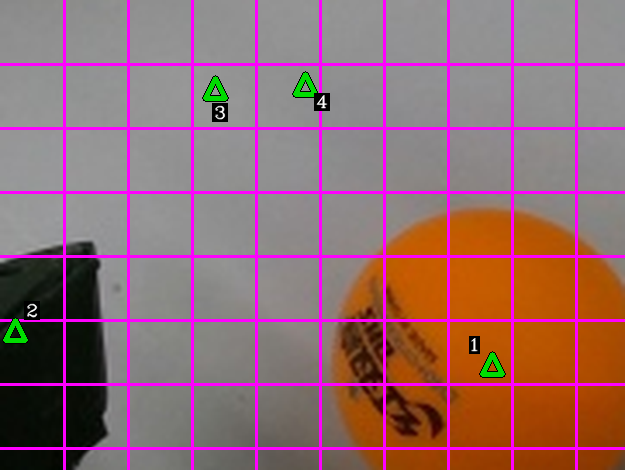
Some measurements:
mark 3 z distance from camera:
0.154 m
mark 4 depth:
0.152 m
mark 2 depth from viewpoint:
0.063 m
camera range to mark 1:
0.081 m
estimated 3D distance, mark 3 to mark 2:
0.099 m
